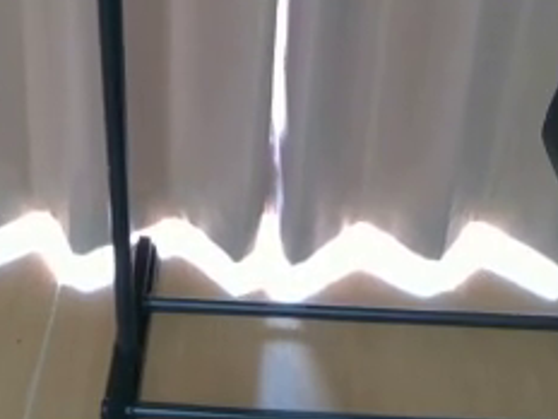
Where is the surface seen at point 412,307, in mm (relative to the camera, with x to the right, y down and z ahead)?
(171, 124, 1058)

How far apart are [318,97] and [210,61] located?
136 millimetres

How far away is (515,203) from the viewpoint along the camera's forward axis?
3.493 ft

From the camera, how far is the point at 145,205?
1.059 metres

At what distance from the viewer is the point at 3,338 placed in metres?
0.959

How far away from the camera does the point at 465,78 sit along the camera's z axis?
915 millimetres

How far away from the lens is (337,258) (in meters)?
1.092

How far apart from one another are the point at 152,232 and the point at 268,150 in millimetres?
221

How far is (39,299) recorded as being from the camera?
101.0 cm

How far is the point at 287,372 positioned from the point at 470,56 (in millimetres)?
428

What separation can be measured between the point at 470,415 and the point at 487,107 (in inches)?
14.21

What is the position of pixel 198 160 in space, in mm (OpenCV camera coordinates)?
(-106, -66, 1013)

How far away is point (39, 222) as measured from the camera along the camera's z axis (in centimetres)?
108.4

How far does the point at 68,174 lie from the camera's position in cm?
100.8

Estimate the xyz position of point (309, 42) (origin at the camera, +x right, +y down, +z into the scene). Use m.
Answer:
(0.034, -0.192, 0.887)

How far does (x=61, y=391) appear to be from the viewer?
910 mm

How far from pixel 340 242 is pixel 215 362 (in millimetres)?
245
